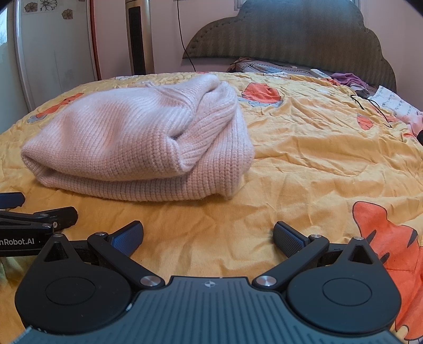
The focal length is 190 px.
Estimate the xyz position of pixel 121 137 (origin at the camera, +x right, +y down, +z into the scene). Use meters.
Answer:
(-0.069, -0.032, 0.144)

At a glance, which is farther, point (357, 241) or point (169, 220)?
point (169, 220)

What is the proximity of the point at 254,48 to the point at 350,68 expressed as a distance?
900 mm

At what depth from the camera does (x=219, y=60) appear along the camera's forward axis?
1264mm

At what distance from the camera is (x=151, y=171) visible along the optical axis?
0.135 metres

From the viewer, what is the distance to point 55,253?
0.064 meters

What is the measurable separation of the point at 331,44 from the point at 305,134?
1.534 metres

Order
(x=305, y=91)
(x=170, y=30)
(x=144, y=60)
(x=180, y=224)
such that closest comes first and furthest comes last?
(x=180, y=224), (x=305, y=91), (x=144, y=60), (x=170, y=30)

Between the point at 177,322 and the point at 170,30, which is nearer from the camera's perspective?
the point at 177,322

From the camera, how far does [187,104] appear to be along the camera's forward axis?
0.186m

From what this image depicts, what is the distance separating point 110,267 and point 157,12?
159.8 centimetres

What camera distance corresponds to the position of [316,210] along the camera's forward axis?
0.493 feet

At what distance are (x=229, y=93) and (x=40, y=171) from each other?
0.239 metres

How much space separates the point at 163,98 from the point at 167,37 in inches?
53.19

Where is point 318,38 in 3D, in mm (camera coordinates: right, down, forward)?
(853, -1074, 1059)

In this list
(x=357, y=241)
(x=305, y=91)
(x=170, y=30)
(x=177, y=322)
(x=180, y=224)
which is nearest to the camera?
(x=177, y=322)

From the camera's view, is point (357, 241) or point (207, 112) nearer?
point (357, 241)

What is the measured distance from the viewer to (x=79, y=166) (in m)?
0.145

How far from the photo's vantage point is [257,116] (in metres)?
0.312

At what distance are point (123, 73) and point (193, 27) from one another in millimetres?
663

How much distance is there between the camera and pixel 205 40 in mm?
1164

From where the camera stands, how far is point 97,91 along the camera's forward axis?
52.1 cm

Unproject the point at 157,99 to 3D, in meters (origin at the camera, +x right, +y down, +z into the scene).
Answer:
(-0.057, -0.087, 0.205)
